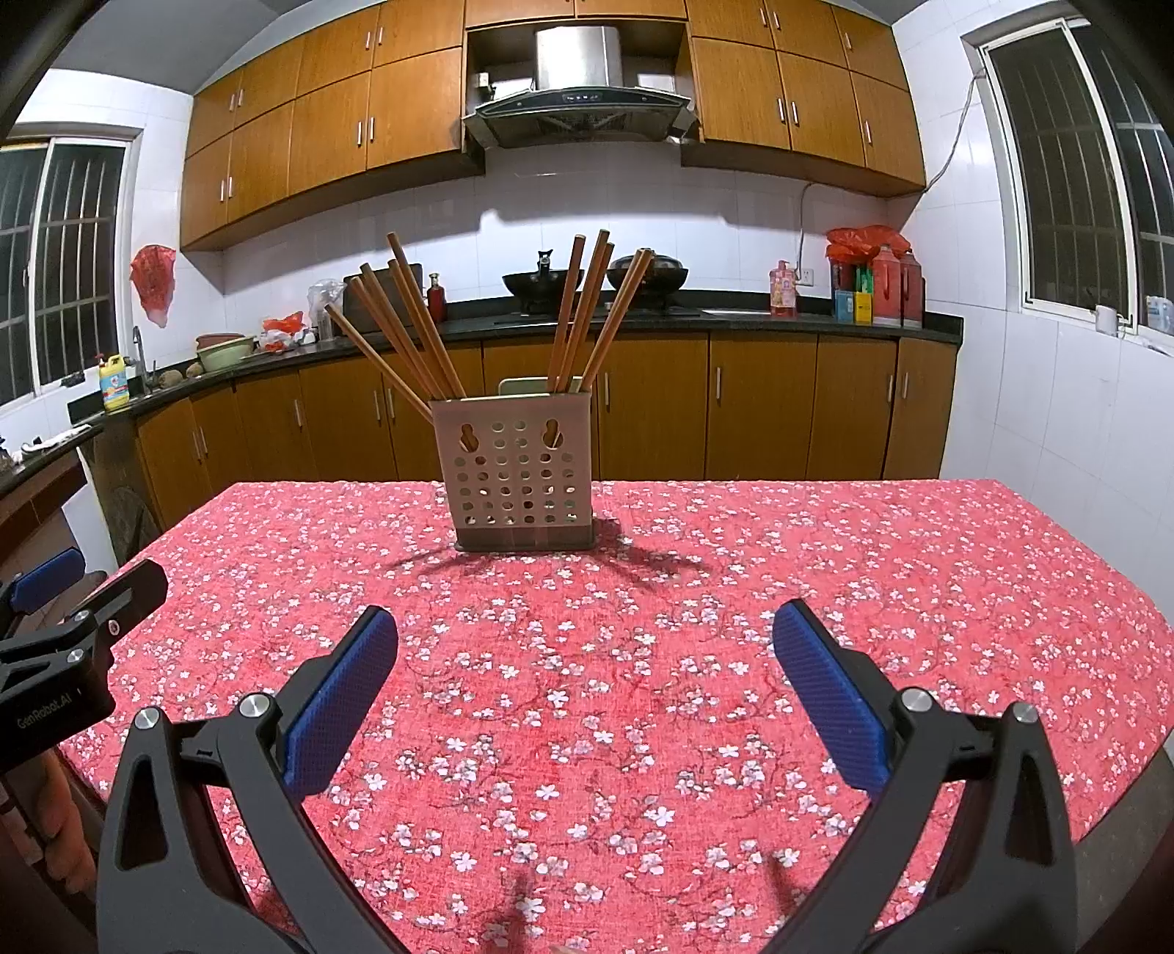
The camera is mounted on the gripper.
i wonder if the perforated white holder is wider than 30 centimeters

nope

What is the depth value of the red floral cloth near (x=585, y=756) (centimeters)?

approx. 20.4 centimeters

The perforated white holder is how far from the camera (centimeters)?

approx. 36.5 centimeters

